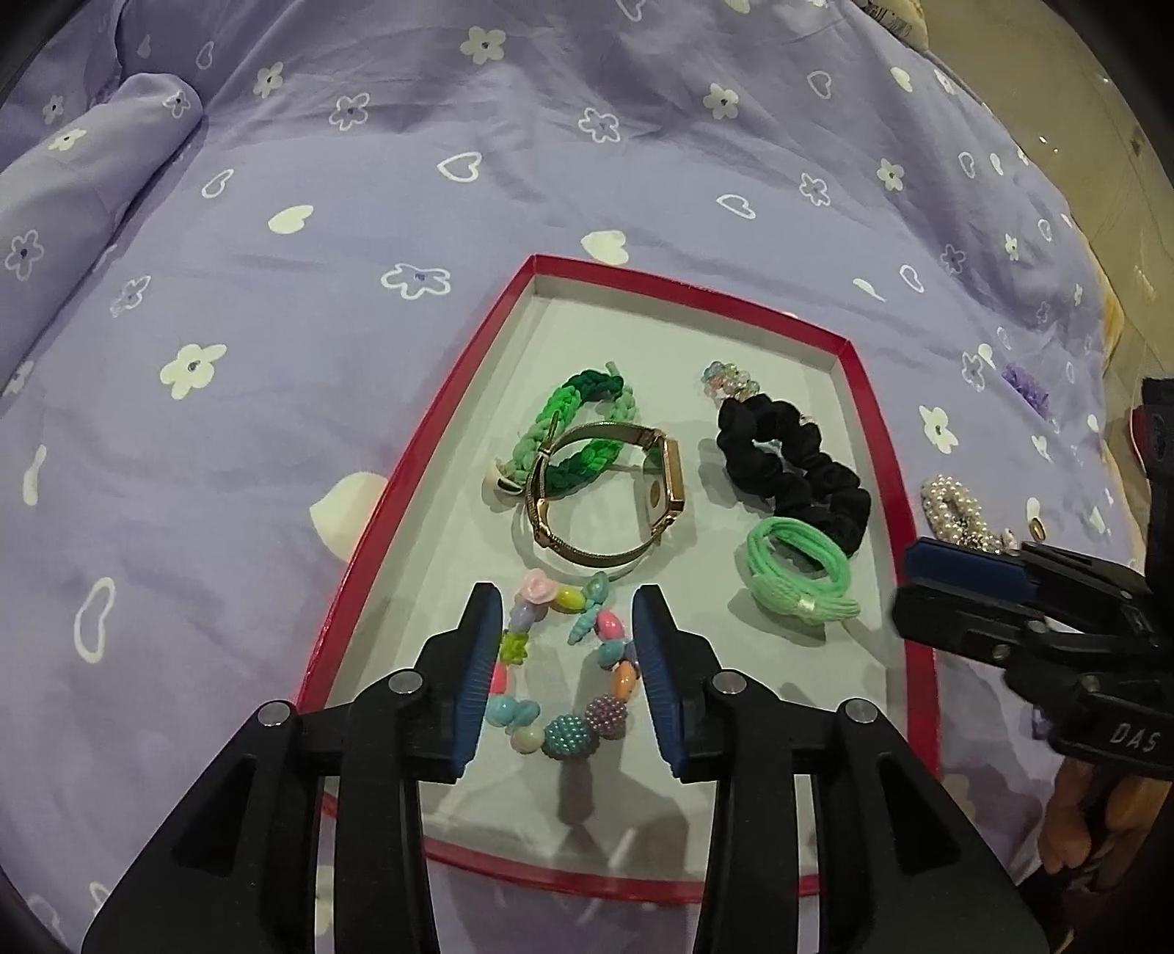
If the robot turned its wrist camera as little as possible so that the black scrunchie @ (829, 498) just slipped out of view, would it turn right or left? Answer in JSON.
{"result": "left"}
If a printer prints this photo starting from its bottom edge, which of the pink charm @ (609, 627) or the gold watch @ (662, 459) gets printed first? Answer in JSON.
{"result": "the pink charm"}
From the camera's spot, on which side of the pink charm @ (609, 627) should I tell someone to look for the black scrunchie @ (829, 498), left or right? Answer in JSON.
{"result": "right"}
